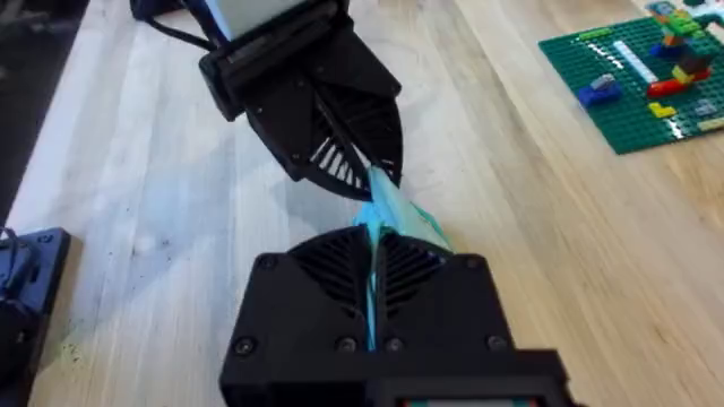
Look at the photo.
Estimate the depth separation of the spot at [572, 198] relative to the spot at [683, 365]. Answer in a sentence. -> The gap is 75 millimeters.
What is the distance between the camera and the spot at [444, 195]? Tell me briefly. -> Somewhere near 349 millimeters.
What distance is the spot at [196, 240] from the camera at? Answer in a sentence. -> Its depth is about 354 millimeters.
